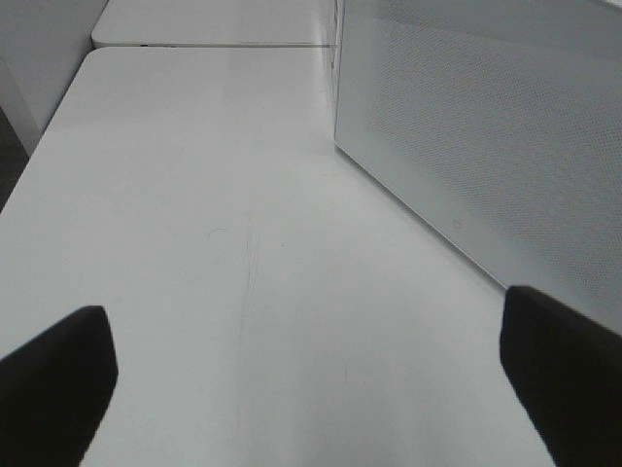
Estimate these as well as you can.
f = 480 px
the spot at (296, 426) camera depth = 35.1 cm
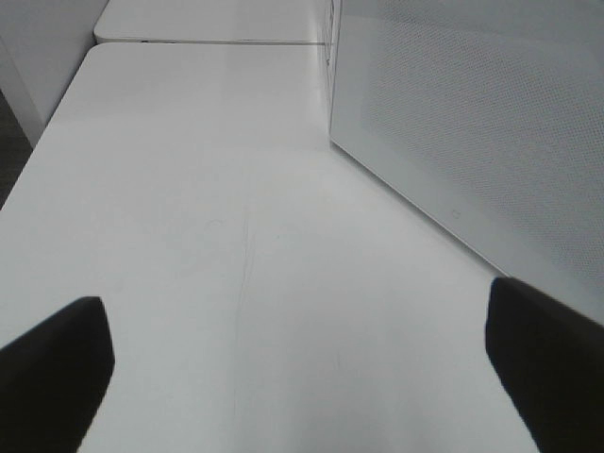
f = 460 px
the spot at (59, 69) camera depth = 61.7 cm
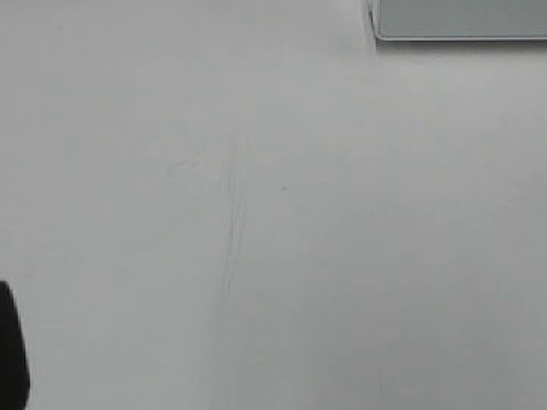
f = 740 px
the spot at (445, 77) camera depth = 52.1 cm
